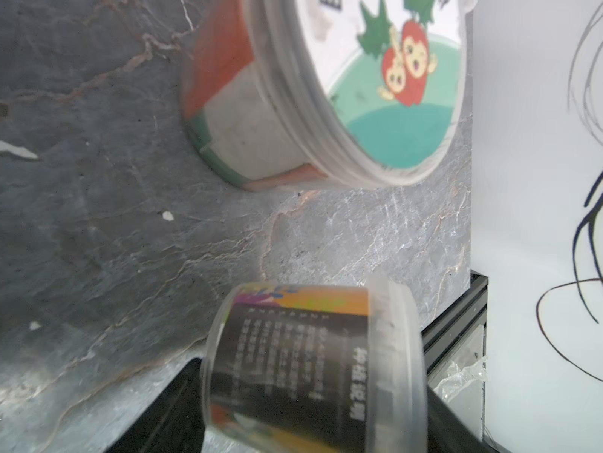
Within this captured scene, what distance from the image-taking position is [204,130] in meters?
0.101

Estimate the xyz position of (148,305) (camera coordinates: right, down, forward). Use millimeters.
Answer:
(-69, 33, 112)

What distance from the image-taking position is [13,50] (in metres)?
0.082

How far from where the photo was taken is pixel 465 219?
32.5 cm

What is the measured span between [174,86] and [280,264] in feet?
0.332

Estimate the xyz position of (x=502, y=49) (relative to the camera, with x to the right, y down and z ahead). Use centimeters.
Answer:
(25.3, -20.7, 32.3)

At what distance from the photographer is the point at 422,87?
77mm

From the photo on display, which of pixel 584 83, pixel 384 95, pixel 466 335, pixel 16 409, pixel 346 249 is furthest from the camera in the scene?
pixel 466 335

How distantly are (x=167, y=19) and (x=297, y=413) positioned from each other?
150 millimetres

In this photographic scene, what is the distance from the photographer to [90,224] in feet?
0.319

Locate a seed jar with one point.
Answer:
(309, 353)

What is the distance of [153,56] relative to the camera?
107mm

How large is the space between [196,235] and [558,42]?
424 millimetres

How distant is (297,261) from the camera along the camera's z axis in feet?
0.533

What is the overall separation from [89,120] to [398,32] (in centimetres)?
11.1

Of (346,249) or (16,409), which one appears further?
(346,249)

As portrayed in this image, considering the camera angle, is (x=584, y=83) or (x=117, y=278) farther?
(x=584, y=83)

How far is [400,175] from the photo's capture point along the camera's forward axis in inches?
2.90
